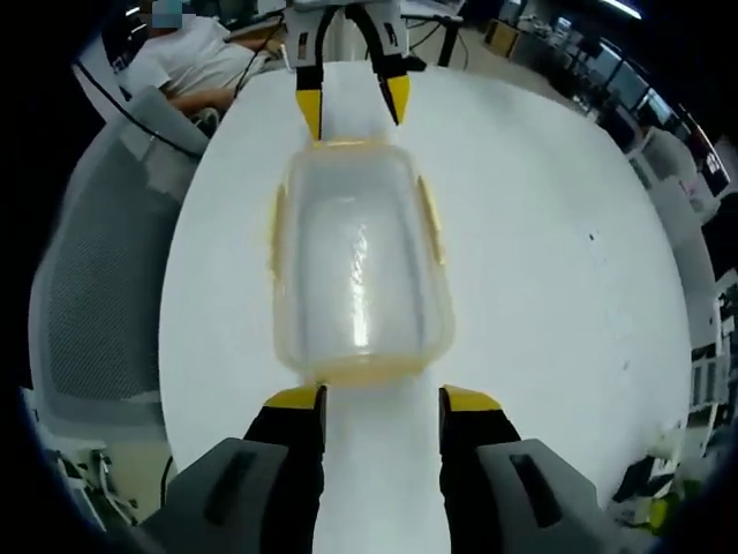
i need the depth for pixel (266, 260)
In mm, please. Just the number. 218
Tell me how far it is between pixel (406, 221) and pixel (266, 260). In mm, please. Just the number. 143
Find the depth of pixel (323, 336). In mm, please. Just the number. 199
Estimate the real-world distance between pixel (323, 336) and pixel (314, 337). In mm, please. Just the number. 8
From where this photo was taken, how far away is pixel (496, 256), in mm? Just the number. 236
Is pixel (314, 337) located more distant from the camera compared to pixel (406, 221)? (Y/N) N.
